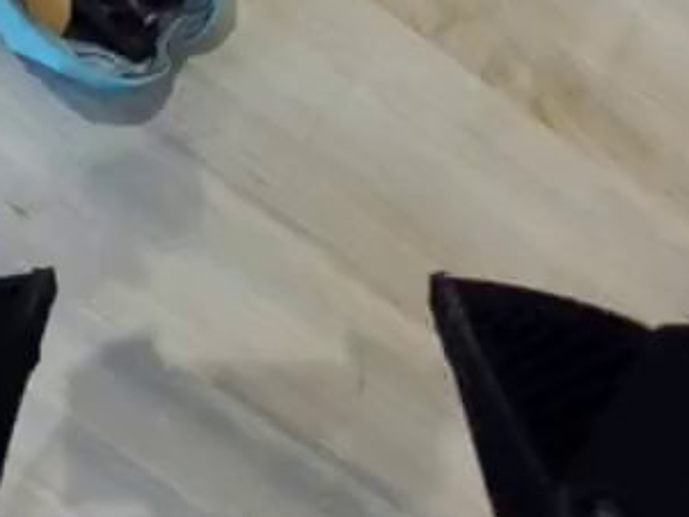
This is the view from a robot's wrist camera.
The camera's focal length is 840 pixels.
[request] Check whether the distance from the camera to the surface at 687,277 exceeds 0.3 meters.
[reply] yes
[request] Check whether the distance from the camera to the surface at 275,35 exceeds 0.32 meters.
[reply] yes
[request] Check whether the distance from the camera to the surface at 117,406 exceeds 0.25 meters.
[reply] yes
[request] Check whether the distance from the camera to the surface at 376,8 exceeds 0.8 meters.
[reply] no
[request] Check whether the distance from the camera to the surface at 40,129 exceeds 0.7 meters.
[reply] no
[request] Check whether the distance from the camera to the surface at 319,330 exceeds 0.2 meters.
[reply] yes
